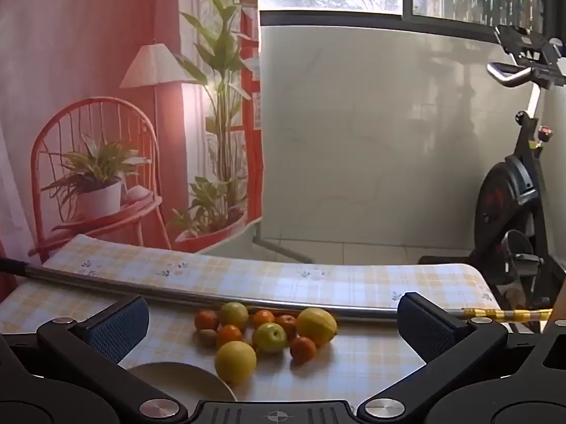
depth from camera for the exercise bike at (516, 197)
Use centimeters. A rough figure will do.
113 cm
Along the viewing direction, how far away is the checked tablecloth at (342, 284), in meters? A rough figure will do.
0.71 m
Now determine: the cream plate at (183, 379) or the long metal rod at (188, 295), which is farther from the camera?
the long metal rod
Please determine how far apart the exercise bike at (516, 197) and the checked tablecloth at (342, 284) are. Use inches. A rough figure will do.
33 in
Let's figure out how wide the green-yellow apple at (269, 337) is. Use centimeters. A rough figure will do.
5 cm
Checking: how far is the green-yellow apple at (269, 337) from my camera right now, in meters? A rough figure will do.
0.53 m
